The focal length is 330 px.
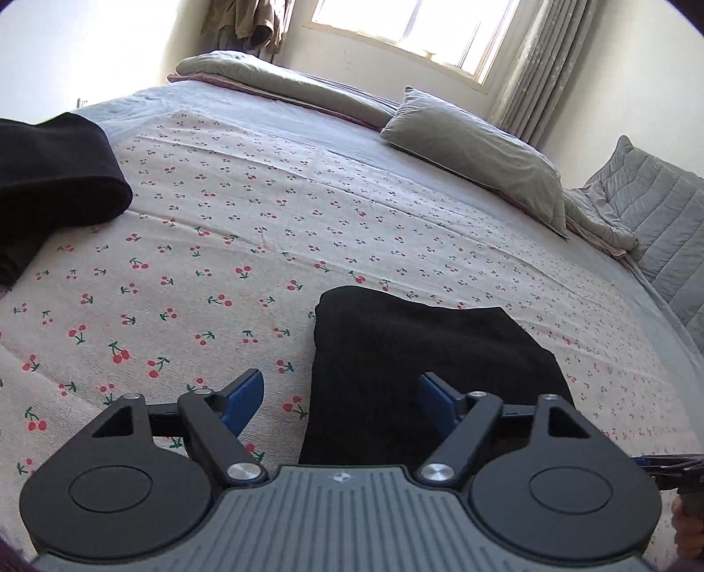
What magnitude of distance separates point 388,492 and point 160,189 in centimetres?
37.1

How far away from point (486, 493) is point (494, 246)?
20.69 inches

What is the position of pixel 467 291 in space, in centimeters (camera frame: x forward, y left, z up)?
(36.8, -14.6, 1.2)

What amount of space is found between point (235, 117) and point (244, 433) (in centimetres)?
68.0

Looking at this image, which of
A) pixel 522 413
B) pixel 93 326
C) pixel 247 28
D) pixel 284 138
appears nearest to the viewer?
pixel 522 413

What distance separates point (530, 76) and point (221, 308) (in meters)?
2.681

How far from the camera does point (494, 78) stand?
188.2 cm

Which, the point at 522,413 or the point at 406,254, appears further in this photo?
the point at 406,254

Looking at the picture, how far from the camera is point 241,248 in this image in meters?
0.283

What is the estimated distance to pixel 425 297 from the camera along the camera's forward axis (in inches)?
12.76

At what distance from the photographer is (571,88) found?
1.711 m

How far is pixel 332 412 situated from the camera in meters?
0.171

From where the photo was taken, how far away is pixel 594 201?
1267 mm

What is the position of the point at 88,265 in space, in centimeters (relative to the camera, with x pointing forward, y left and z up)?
(20.2, 20.3, 2.9)

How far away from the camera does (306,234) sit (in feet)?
1.120

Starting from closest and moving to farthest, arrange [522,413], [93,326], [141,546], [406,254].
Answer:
[141,546], [522,413], [93,326], [406,254]

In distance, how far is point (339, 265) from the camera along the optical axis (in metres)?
0.315

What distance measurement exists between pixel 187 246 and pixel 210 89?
0.839 m

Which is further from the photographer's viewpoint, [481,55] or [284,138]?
[481,55]

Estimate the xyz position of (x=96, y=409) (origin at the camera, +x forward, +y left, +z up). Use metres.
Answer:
(0.137, 0.137, -0.061)

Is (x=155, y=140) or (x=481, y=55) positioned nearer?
(x=155, y=140)

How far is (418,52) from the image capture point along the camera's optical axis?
1.867 meters

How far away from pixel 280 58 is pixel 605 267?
2.336 meters
